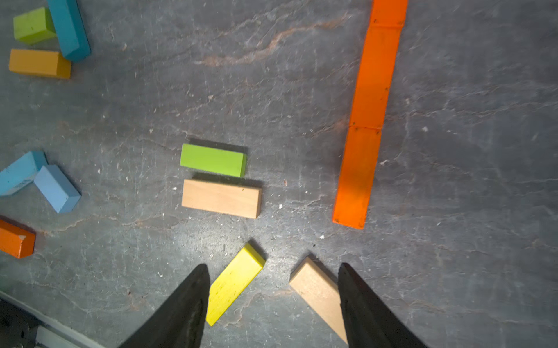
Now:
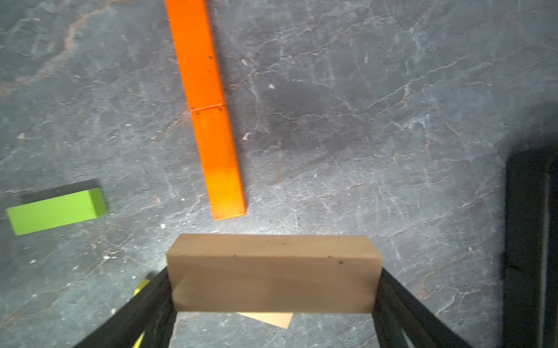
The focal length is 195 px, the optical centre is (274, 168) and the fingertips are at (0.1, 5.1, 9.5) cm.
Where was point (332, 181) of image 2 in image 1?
[454, 236]
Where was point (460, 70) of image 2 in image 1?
out of view
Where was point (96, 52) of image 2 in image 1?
[289, 56]
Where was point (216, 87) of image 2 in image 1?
[381, 114]
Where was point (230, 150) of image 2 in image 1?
[371, 169]
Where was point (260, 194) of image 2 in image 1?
[377, 217]
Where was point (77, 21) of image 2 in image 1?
[286, 31]
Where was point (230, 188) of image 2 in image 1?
[358, 201]
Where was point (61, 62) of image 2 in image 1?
[261, 55]
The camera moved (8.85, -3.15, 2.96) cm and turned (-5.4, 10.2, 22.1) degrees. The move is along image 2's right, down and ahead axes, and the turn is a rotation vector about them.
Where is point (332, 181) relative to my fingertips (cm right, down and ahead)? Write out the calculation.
Same point in image 1: (454, 236)
Lens distortion: small
With the camera's turn undone = (454, 236) rotated by (5.4, -10.2, -22.1) degrees = (404, 153)
Shift in x = 404 - 332 = 72 px
Pixels from centre = 404 - 274 = 130 px
Depth = (focal length × move right - pixels from centre × move ahead) / shift = (195 × 8.85 - 130 × 2.96) / 72 = (1725.75 - 384.8) / 72 = 1340.95 / 72 = 18.6 cm
Right of the camera = (x - centre x) × depth / focal length = (332 - 274) × 18.6 / 195 = 5.5 cm
Down from the camera = (y - centre y) × depth / focal length = (181 - 168) × 18.6 / 195 = 1.2 cm
From the fingertips = (right, down, depth) - fingertips = (5.5, 1.2, 18.6) - (0.1, 5.1, 9.5) = (5.4, -3.9, 9.1) cm
Between the fingers? no
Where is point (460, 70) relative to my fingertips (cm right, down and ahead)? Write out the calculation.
Same point in image 1: out of view, so can't triangulate
Depth ≈ 18.0 cm
Right of the camera ≈ 17.3 cm
Down from the camera ≈ -8.5 cm
From the fingertips = (right, down, depth) - fingertips = (17.3, -8.5, 18.0) - (0.1, 5.1, 9.5) = (17.2, -13.6, 8.5) cm
Between the fingers? no
